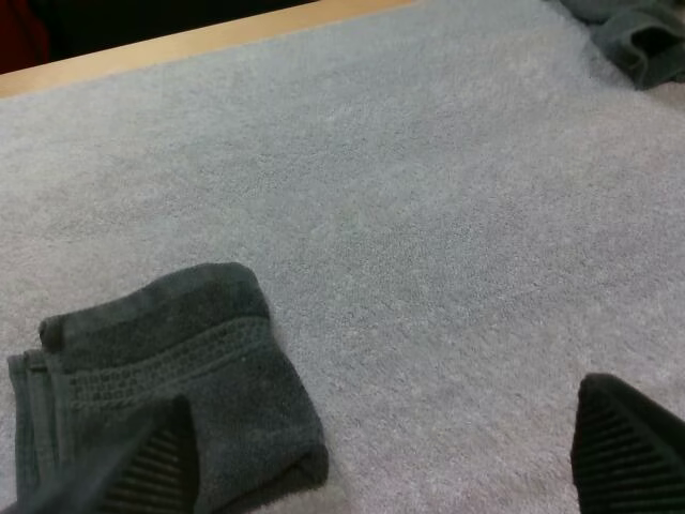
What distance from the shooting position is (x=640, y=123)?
510 millimetres

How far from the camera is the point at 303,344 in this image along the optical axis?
0.40 m

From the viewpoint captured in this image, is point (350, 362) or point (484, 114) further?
point (484, 114)

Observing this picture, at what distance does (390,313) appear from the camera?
0.41 meters

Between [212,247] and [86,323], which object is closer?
[86,323]

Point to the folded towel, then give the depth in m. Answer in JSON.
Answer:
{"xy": [161, 364], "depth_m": 0.362}

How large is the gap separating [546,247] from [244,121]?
0.28 metres

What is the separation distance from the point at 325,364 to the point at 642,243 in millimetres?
220

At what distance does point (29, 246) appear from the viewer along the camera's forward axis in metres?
0.47

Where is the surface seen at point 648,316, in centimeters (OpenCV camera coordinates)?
(17.2, 2.8, 38.6)

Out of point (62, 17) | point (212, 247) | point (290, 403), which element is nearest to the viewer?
point (290, 403)

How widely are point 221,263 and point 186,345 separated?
2.43 inches

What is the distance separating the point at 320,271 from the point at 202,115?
8.76 inches

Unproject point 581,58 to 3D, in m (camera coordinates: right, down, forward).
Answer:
(0.199, -0.185, 0.578)

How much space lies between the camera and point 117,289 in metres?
0.44

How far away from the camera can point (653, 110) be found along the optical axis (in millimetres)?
520

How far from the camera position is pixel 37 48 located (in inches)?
44.02

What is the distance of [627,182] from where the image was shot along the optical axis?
0.47 m
